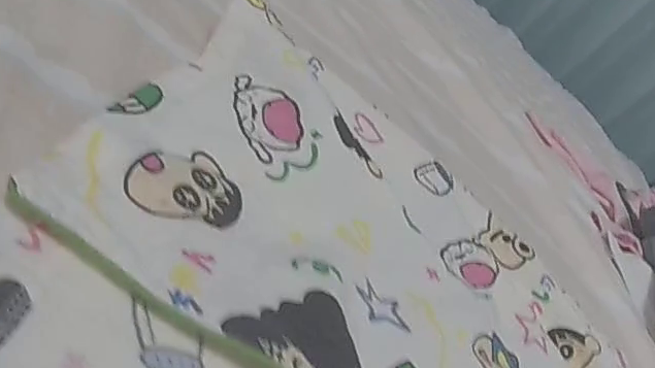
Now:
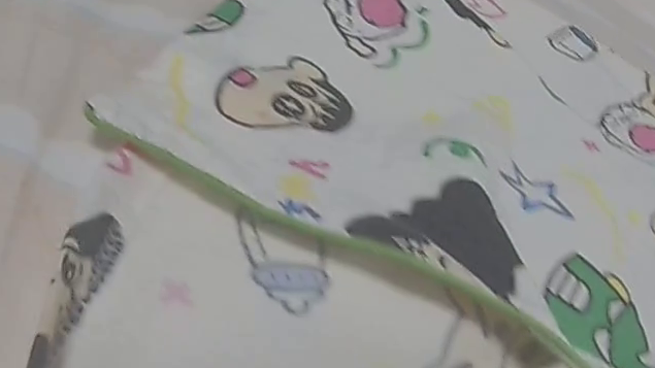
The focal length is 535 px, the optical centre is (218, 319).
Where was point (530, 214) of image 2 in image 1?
[375, 325]
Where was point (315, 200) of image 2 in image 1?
[199, 293]
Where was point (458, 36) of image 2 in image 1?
[341, 163]
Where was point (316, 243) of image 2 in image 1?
[195, 335]
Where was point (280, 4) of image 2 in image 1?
[194, 98]
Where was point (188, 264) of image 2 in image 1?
[85, 337]
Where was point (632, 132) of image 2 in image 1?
[463, 269]
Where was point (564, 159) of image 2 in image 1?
[409, 282]
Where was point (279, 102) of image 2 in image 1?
[179, 192]
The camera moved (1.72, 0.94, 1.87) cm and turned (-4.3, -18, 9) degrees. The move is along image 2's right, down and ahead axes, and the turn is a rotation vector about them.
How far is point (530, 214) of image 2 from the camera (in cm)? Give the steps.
Same point in image 1: (375, 325)
Lens distortion: too large to triangulate
Depth ≈ 14.7 cm
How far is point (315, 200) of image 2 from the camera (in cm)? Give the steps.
Same point in image 1: (199, 293)
Lens distortion: small
With the camera's turn undone = (199, 293) rotated by (4.3, 18, -9) degrees = (363, 240)
Parallax in x = 363 - 315 = 48 px
Pixels from centre = 363 - 218 = 145 px
Depth = (focal length × move right - pixels from centre × move ahead) / parallax = (535 × 1.72 - 145 × 1.87) / 48 = (920.2 - 271.15) / 48 = 649.05 / 48 = 13.5 cm
